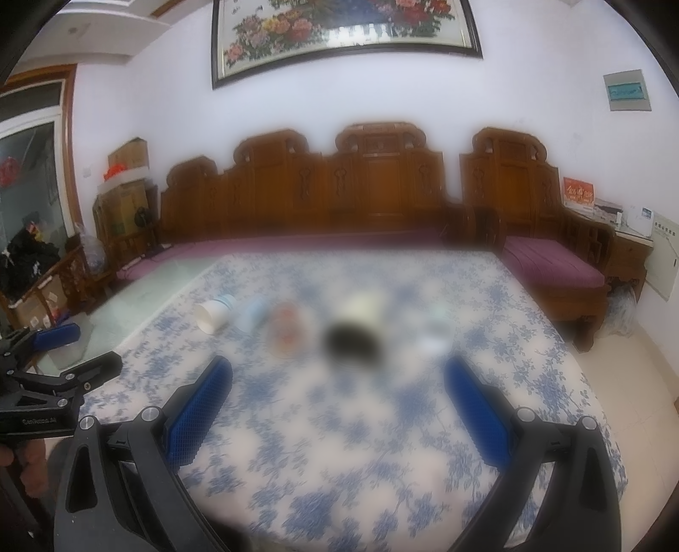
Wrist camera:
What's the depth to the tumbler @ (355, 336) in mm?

393

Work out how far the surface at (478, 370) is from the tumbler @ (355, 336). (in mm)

206

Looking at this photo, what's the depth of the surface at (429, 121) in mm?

1221

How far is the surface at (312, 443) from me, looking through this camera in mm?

280

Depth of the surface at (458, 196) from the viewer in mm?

1361

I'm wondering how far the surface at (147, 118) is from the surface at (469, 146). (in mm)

2572

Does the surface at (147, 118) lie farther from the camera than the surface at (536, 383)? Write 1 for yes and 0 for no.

1

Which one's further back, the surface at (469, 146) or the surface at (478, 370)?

surface at (469, 146)

